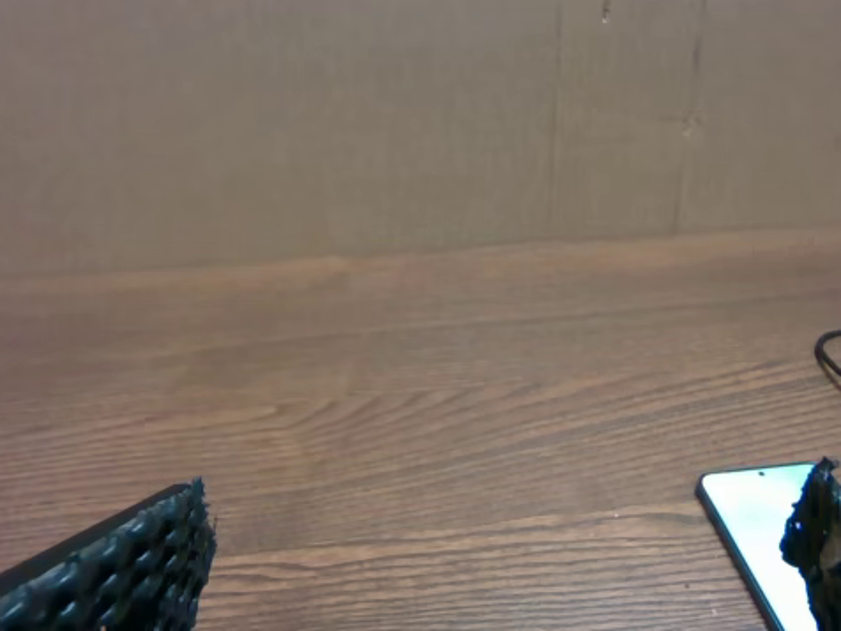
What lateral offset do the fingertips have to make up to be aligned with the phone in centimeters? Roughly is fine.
14 centimetres to the right
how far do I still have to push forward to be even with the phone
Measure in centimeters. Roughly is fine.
16 centimetres
